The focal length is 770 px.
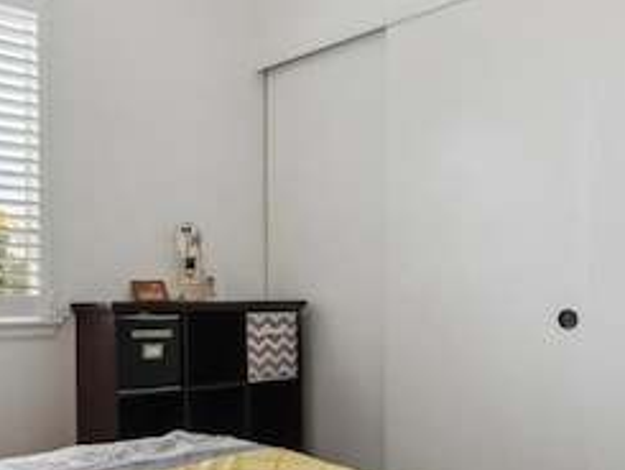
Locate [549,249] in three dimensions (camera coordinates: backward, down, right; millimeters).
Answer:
(-2726, 57, 770)

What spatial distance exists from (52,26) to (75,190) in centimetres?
65

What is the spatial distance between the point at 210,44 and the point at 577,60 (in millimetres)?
1641

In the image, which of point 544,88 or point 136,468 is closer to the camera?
point 136,468

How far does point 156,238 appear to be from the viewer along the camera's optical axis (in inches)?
130

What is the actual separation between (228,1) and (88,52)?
0.86 meters

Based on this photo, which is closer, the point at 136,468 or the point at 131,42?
the point at 136,468

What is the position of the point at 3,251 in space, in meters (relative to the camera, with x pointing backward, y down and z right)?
(-2.79, 0.06, -1.18)

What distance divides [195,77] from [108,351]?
4.56 feet

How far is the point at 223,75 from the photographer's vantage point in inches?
144

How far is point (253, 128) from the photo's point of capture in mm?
3768

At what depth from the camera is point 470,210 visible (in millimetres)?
2956

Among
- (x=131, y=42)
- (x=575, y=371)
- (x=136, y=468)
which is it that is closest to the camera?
(x=136, y=468)

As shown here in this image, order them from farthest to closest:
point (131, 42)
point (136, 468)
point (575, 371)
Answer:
point (131, 42) > point (575, 371) > point (136, 468)

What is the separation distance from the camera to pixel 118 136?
10.5 ft

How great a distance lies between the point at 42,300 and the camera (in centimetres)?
288

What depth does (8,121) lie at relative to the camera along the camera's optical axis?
9.33 ft

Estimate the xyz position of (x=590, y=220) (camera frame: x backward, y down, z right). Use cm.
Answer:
(-257, -3, 84)

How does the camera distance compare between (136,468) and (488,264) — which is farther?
(488,264)

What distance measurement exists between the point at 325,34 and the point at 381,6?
309 mm

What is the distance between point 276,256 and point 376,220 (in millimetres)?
608

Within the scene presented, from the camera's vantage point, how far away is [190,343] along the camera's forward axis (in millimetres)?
3188

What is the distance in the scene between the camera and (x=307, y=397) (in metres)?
3.55
